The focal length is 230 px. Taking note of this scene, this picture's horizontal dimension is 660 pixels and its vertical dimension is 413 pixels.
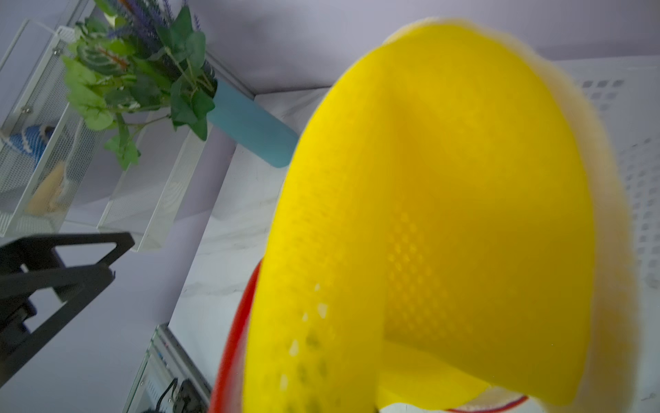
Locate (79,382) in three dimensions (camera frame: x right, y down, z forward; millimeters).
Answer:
(-609, 417, 570)

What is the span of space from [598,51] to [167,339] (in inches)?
40.51

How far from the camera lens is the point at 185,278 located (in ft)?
2.347

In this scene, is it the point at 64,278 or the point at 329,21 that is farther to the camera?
the point at 329,21

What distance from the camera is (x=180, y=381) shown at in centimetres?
58.0

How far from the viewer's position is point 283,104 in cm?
65.7

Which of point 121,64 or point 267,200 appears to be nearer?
point 121,64

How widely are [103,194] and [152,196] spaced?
3.50 inches

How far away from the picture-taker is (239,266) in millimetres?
575

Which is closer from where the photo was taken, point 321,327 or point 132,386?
point 321,327

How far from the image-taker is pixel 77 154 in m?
0.397

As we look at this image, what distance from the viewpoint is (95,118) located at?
289 millimetres

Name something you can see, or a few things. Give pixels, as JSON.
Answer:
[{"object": "bag", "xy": [428, 215]}]

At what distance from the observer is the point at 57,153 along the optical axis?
37.2 centimetres

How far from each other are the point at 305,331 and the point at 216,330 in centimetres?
62.7

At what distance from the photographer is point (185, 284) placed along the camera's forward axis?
68.3 centimetres

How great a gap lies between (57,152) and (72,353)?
1.562 feet

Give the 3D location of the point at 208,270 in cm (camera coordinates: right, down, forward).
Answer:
(-32.6, 17.7, 64.1)
